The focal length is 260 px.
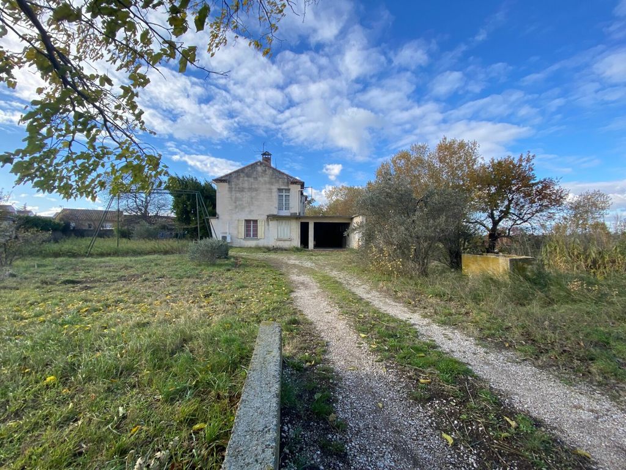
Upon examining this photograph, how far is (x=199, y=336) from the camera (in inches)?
115

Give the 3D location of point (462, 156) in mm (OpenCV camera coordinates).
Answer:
(11073, -5820, 19219)

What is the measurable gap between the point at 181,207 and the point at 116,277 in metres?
15.7

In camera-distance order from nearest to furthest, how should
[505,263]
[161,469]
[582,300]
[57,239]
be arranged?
[161,469] < [582,300] < [505,263] < [57,239]

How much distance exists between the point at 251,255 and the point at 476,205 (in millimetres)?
10693

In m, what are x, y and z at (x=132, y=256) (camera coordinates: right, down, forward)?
(-8.62, 1.04, 12.42)

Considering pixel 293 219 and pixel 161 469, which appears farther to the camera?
pixel 293 219

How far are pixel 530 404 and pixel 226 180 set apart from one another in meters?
19.3

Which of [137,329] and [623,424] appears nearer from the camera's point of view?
[623,424]

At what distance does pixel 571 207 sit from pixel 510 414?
1478 centimetres

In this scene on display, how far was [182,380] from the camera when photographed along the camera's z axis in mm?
2057

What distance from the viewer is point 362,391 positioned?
90.2 inches

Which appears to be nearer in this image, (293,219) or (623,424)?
(623,424)

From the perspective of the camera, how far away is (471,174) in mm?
15930

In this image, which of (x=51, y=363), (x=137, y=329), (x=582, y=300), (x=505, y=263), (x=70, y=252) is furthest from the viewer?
(x=70, y=252)

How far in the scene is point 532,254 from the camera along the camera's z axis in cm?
691

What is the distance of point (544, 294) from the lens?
4824 millimetres

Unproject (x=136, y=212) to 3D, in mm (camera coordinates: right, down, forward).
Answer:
(-17336, -2253, 25500)

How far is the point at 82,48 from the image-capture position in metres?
2.51

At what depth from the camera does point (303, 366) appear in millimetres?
2672

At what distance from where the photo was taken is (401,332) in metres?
3.63

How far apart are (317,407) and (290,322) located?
203 centimetres

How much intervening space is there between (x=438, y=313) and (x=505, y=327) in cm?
96
